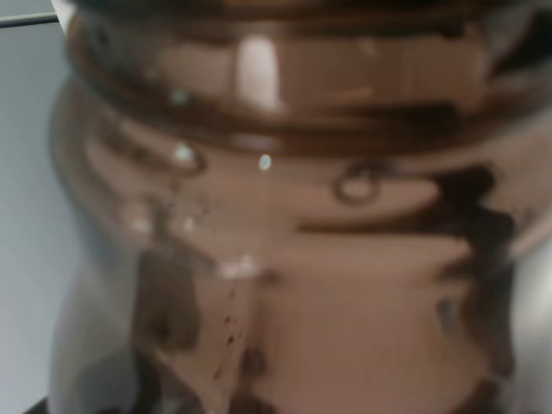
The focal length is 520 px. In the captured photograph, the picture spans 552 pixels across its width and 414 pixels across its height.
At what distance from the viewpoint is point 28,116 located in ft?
1.513

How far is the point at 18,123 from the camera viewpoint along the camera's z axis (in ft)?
1.505
